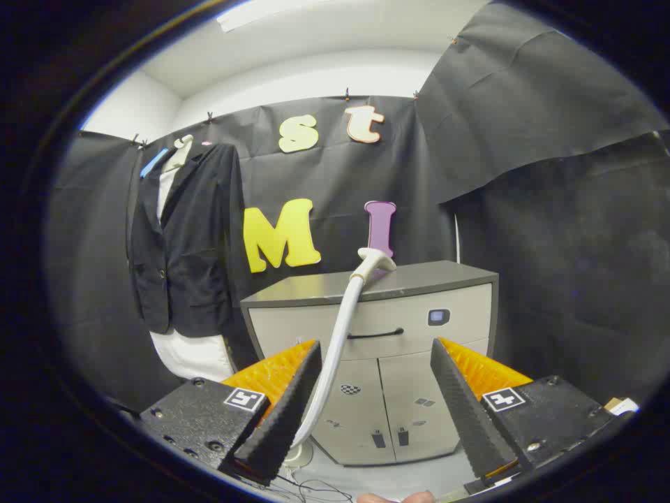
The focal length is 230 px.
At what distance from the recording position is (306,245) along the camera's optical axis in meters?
0.933

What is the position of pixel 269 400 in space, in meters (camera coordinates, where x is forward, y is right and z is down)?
(0.075, -0.034, 0.074)

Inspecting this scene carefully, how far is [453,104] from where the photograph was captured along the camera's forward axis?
0.560 m

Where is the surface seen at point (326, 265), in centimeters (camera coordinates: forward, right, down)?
(95.5, -3.5, 6.5)

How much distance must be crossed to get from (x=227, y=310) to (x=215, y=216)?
0.268 m

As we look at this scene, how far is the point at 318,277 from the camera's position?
2.165ft

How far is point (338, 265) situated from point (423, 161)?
2.196 feet

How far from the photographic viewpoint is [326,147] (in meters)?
0.950

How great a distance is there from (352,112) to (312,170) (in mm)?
423

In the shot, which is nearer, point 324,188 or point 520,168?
point 520,168

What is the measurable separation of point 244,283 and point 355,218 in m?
0.593

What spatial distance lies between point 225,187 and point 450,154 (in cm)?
77.3

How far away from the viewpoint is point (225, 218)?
53.8 cm

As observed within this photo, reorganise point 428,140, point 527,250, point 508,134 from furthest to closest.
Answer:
point 428,140 > point 527,250 > point 508,134

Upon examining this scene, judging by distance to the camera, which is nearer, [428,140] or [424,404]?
[424,404]

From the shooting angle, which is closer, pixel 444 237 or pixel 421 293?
pixel 421 293

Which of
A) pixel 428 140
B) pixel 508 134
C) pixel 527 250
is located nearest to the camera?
pixel 508 134

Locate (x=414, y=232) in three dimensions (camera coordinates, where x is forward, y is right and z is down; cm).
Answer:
(96.2, 35.5, -10.1)

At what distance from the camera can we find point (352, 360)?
0.402 metres

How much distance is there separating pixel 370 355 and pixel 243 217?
505 millimetres

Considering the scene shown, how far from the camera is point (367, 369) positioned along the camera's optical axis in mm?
399

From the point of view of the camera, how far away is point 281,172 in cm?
92.9

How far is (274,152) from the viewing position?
943 mm
